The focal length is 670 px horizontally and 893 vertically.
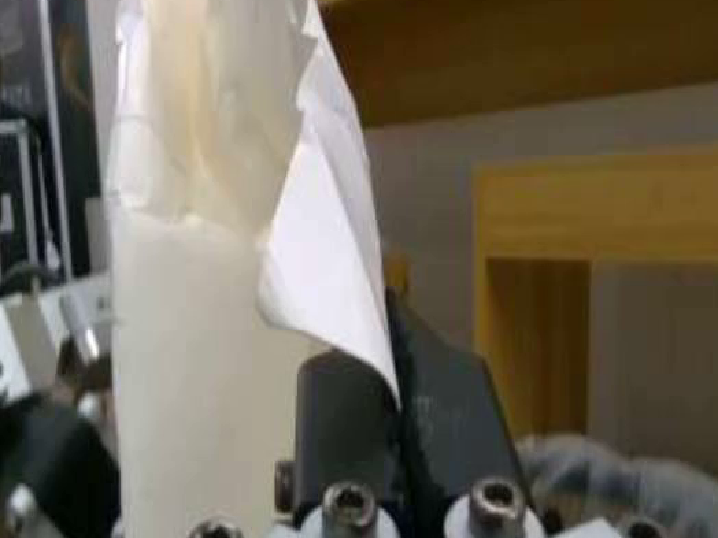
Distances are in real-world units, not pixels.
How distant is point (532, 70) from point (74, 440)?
108.1 cm

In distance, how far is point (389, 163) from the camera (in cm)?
146.6

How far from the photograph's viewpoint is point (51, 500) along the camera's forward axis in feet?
0.71

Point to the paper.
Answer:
(210, 299)

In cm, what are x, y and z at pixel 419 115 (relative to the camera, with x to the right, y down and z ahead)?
(11.6, -22.2, 133.0)

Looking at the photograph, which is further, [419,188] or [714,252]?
[419,188]

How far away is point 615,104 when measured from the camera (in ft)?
3.96

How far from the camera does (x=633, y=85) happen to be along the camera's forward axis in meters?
1.14

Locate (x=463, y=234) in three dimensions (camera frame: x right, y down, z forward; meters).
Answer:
(0.209, -0.050, 1.369)

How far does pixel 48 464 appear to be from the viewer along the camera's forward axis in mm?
217

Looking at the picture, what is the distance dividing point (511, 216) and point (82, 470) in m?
0.65

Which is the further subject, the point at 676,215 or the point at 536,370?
the point at 536,370

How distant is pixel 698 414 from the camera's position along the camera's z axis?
1.15m

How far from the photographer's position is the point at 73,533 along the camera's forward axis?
22.3 centimetres

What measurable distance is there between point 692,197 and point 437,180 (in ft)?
2.46

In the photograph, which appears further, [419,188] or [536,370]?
[419,188]

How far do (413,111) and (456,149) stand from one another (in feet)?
0.45

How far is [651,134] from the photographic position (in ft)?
3.82
